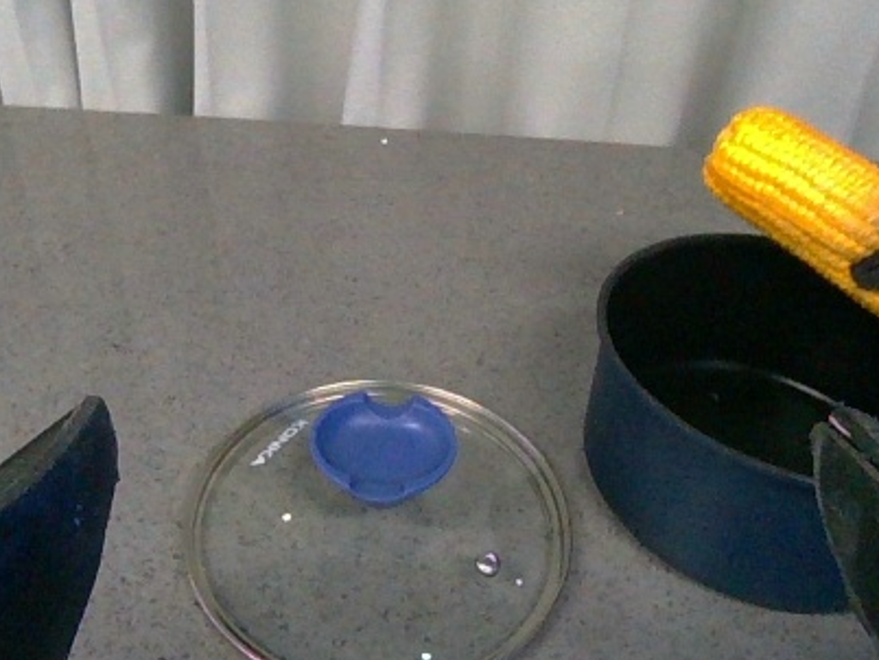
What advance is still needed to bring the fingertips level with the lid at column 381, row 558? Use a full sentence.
In the pointing direction, the distance still to close between the jaws and the lid at column 381, row 558 is 0.181 meters.
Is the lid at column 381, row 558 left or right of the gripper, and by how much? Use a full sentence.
For the fingers to line up with the lid at column 381, row 558, the hand should shift 0.006 meters left.
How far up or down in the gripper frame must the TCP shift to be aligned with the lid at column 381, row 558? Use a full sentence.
The up/down offset of the lid at column 381, row 558 from the tool axis, in the tool frame, is 0.232 meters down.
